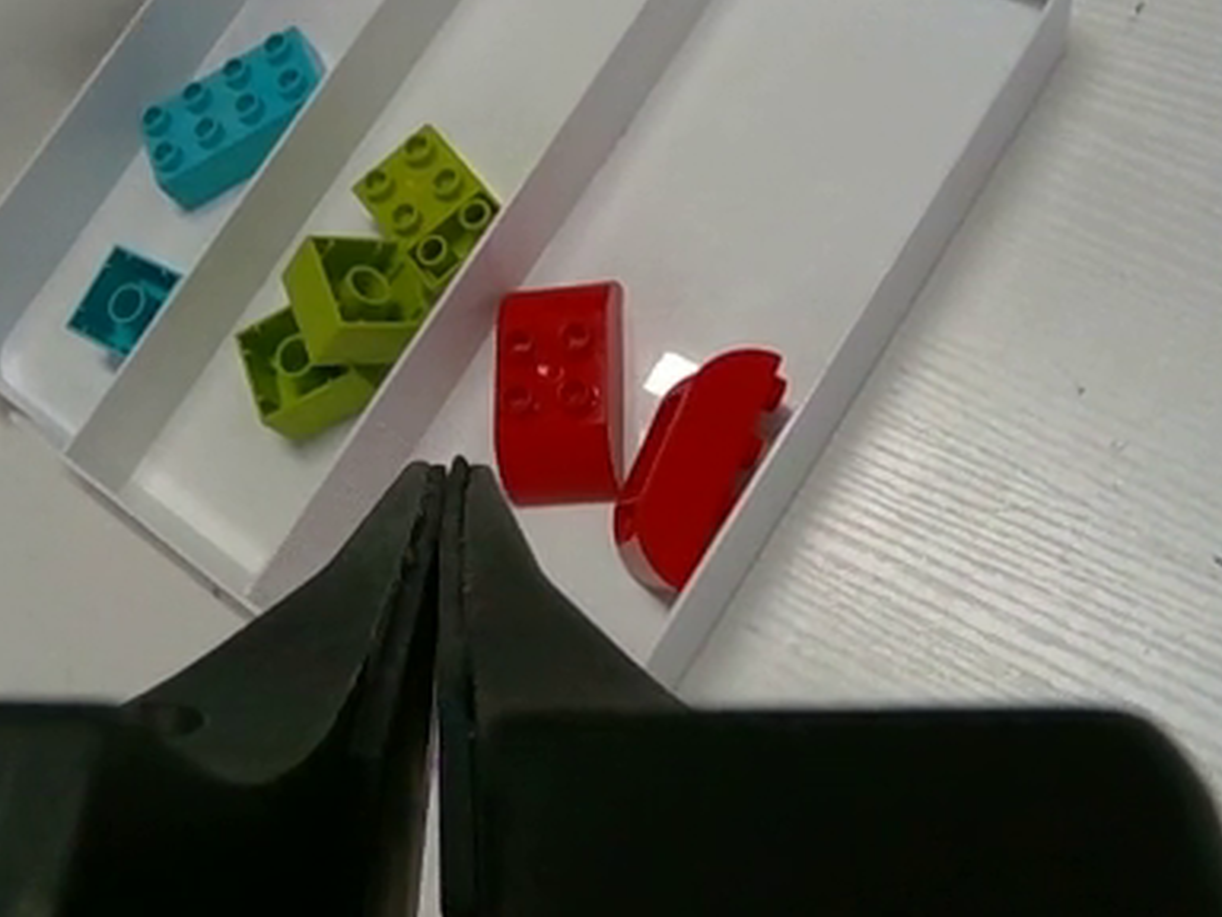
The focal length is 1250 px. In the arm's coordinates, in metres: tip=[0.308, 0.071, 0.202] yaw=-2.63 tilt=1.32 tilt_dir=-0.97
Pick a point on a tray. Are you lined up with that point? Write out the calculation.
Tray: at (736, 65)
Spot straight below the gripper: (714, 714)
Gap right in the image ≈ 0.019 m
Gap up in the image ≈ 0.187 m
Image right, in the arm's axes = (cos(yaw), sin(yaw)) = (cos(-2.63), sin(-2.63)) = (-0.872, -0.490)
Image up, in the arm's axes = (-sin(yaw), cos(yaw)) = (0.490, -0.872)
Move = gap right × image right + gap up × image up = 0.019 × (-0.872, -0.490) + 0.187 × (0.490, -0.872) = (0.075, -0.172) m
Goal = tip + move = (0.308, 0.071) + (0.075, -0.172) = (0.383, -0.101) m
Length of the move = √(0.075² + (-0.172)²) = 0.188 m
Lined up (within 0.02 m)? 0.188 ≥ 0.02, so no
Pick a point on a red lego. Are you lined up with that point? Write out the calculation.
Red lego: at (558, 386)
Spot straight below the gripper: (714, 714)
Gap right in the image ≈ -0.033 m
Gap up in the image ≈ 0.083 m
Image right, in the arm's axes = (cos(yaw), sin(yaw)) = (cos(-2.63), sin(-2.63)) = (-0.872, -0.490)
Image up, in the arm's axes = (-sin(yaw), cos(yaw)) = (0.490, -0.872)
Move = gap right × image right + gap up × image up = -0.033 × (-0.872, -0.490) + 0.083 × (0.490, -0.872) = (0.069, -0.056) m
Goal = tip + move = (0.308, 0.071) + (0.069, -0.056) = (0.377, 0.015) m
Length of the move = √(0.069² + (-0.056)²) = 0.089 m
Lined up (within 0.02 m)? 0.089 ≥ 0.02, so no
